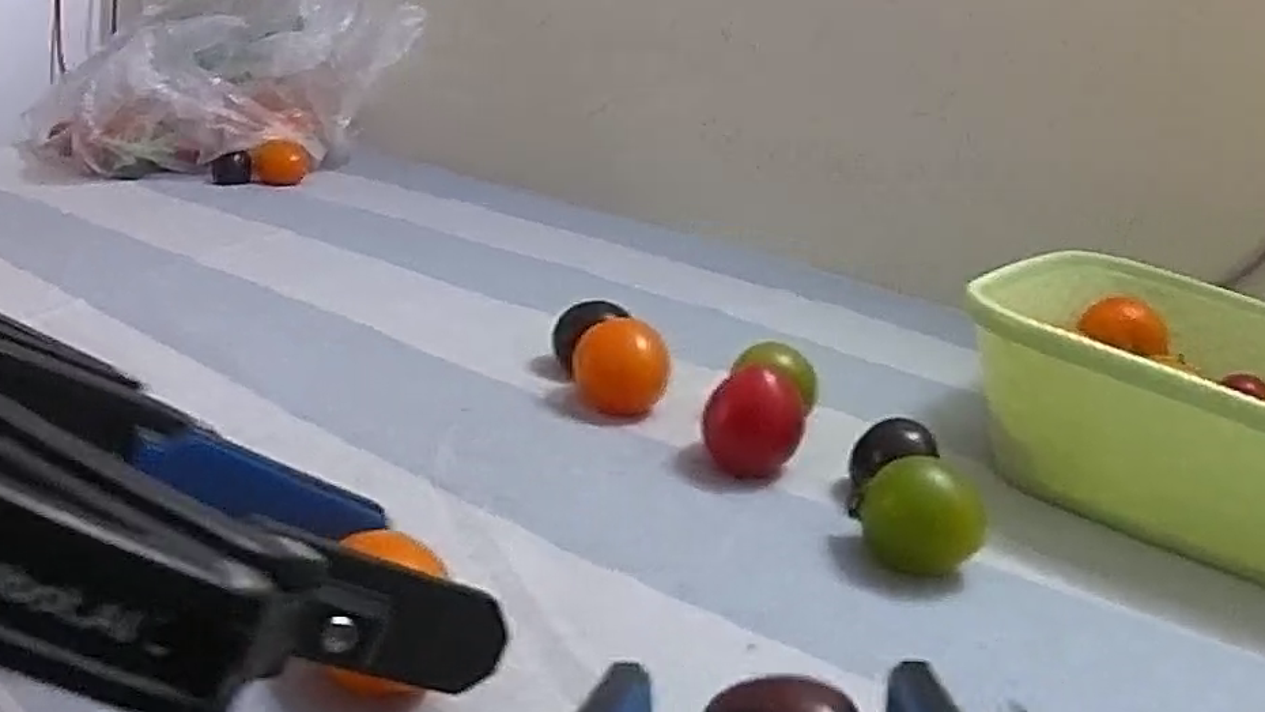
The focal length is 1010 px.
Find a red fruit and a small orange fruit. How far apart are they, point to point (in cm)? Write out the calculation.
Red fruit: pixel (754, 417), depth ≈ 26.6 cm
Small orange fruit: pixel (618, 362), depth ≈ 29.1 cm
Gap in the image plane ≈ 4.3 cm
Depth gap = 29.1 − 26.6 = 2.5 cm
Distance = √(gap in the image plane² + depth gap²) = √(4.3² + 2.5²) = 5.0 cm
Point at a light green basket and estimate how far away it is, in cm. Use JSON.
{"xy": [1260, 490], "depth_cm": 24.3}
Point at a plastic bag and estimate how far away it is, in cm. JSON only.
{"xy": [270, 30], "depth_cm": 51.8}
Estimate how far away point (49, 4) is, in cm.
65.3
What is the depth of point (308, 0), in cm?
52.1
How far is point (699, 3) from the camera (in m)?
0.492
